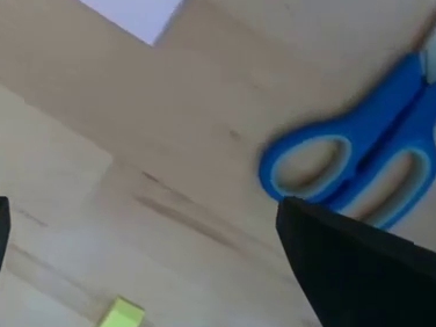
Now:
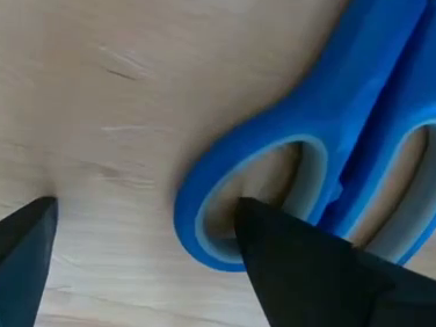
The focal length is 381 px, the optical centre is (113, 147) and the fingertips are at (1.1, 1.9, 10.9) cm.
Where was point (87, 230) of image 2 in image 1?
[210, 161]
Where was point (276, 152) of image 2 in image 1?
[326, 143]
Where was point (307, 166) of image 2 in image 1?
[340, 155]
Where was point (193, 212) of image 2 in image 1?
[269, 166]
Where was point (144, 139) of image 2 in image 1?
[257, 120]
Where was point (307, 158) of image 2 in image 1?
[342, 151]
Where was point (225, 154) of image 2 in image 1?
[297, 138]
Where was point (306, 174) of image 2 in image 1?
[338, 160]
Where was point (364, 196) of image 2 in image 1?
[365, 181]
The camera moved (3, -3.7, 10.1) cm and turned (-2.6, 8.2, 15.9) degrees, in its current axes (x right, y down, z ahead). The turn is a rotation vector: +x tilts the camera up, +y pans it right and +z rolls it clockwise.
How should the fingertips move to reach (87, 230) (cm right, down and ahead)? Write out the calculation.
In image 1: (210, 161)
Lens distortion: small
Corrected for the turn = (210, 161) rotated by (2.6, -8.2, -15.9) degrees = (152, 125)
Parallax in y = 125 - 230 = -105 px
Pixels from centre = 125 - 147 = -22 px
Depth = (focal length × move down - pixels from centre × move ahead) / parallax = (381 × (-3.7) - (-22) × 10.1) / (-105) = (-1409.7 - (-222.2)) / (-105) = -1187.5 / (-105) = 11.3 cm
Right of the camera = (x - centre x) × depth / focal length = (87 - 113) × 11.3 / 381 = -0.8 cm
Down from the camera = (y - centre y) × depth / focal length = (230 - 147) × 11.3 / 381 = 2.5 cm
From the fingertips = (right, down, depth) - fingertips = (-0.8, 2.5, 11.3) - (1.1, 1.9, 10.9) = (-1.9, 0.6, 0.4) cm
If I closed now, would that point be between the fingertips? yes
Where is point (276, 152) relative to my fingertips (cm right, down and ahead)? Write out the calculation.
In image 1: (326, 143)
Lens distortion: small
Corrected for the turn = (326, 143) rotated by (2.6, -8.2, -15.9) degrees = (250, 79)
Parallax in y = 79 - 152 = -73 px
Pixels from centre = 79 - 147 = -68 px
Depth = (focal length × move down - pixels from centre × move ahead) / parallax = (381 × (-3.7) - (-68) × 10.1) / (-73) = (-1409.7 - (-686.8)) / (-73) = -722.9 / (-73) = 9.9 cm
Right of the camera = (x - centre x) × depth / focal length = (276 - 113) × 9.9 / 381 = 4.2 cm
Down from the camera = (y - centre y) × depth / focal length = (152 - 147) × 9.9 / 381 = 0.1 cm
From the fingertips = (right, down, depth) - fingertips = (4.2, 0.1, 9.9) - (1.1, 1.9, 10.9) = (3.1, -1.8, -1.0) cm
If I closed now, would that point be between the fingertips? no
